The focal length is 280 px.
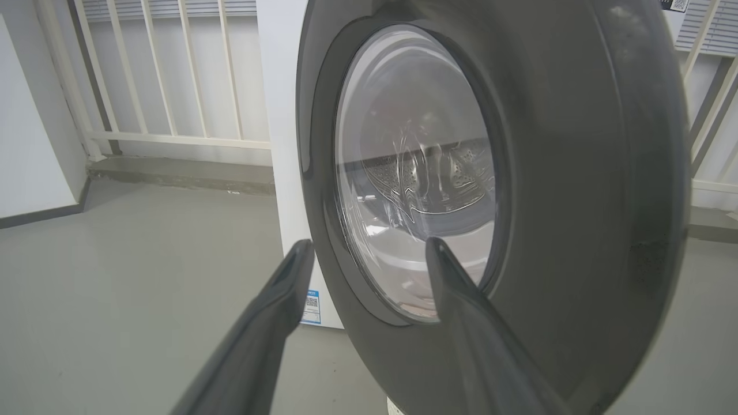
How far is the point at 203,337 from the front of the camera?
617 millimetres

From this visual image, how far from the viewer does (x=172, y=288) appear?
73.7 centimetres

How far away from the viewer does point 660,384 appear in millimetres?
638

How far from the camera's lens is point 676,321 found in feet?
2.707

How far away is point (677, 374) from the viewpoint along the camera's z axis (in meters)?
0.663

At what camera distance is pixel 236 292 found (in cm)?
74.3

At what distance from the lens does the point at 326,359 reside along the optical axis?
23.33 inches

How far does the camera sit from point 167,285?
0.743 metres

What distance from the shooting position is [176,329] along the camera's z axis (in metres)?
0.627

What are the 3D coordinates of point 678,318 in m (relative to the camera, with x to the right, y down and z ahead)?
(0.983, 0.311, 0.837)
